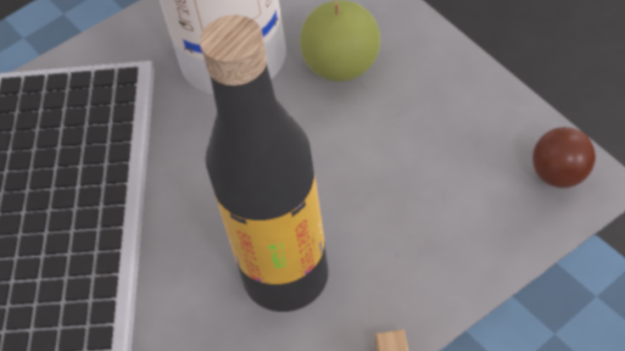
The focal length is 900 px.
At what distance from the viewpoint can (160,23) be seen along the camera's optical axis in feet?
2.543

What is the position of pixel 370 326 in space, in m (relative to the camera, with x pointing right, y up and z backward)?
(0.039, -0.100, -0.595)

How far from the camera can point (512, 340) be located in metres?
0.583

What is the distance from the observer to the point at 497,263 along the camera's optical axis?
0.614 metres

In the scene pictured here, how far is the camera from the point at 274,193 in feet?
1.622

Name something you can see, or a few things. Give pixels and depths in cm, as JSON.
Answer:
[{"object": "bottle", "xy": [262, 173], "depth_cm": 48.6}, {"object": "ball", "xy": [563, 157], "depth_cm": 61.3}, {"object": "block", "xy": [392, 350], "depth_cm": 56.3}, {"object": "keyboard", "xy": [39, 311], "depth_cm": 60.4}]

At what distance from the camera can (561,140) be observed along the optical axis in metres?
0.616

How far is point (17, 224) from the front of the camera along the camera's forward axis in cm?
64.7

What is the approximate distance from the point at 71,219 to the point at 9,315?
81 mm

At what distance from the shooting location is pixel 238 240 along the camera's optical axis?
21.39 inches

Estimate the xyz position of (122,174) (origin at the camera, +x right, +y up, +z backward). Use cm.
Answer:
(-13.9, 0.0, -66.4)

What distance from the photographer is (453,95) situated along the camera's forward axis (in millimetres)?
702
